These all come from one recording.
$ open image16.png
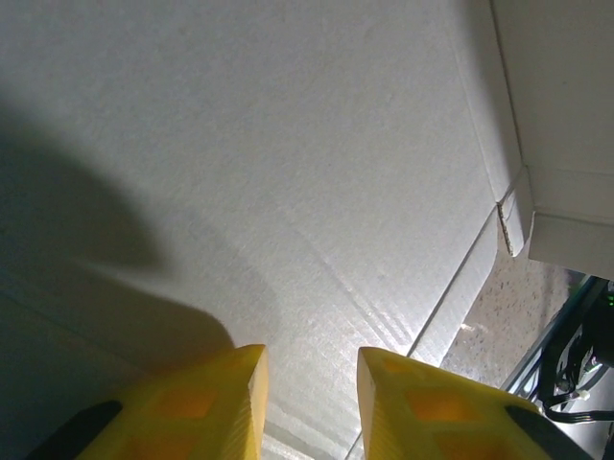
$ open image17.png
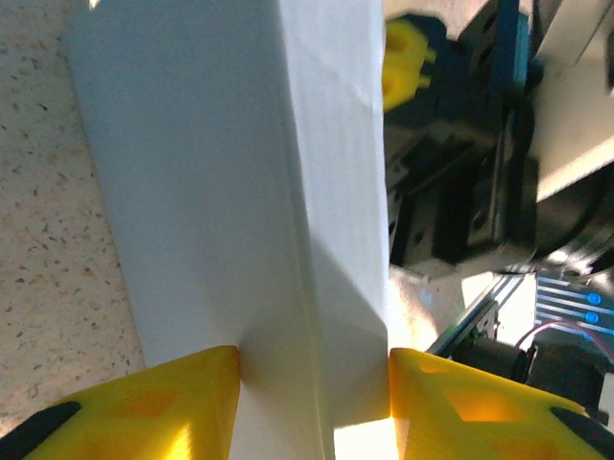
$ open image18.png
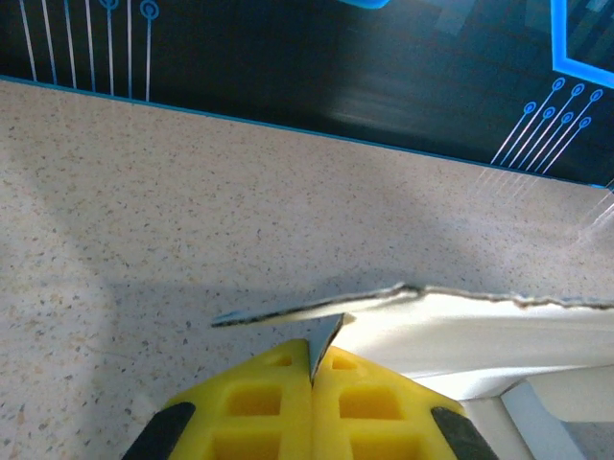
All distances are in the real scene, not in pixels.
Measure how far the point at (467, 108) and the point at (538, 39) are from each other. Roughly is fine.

11cm

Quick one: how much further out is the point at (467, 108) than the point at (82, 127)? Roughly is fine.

17cm

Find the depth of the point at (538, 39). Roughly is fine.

46cm

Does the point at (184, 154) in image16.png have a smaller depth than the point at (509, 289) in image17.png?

yep

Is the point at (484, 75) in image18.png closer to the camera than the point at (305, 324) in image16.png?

nope

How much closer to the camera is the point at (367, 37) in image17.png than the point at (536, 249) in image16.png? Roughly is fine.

15cm

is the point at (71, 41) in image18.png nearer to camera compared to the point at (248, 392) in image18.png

nope

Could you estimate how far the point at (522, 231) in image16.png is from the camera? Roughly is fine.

20cm

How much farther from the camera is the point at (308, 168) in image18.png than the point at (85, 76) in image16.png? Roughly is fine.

34cm

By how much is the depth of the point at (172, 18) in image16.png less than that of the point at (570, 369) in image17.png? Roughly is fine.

29cm

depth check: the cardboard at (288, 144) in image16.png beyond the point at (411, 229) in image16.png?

nope

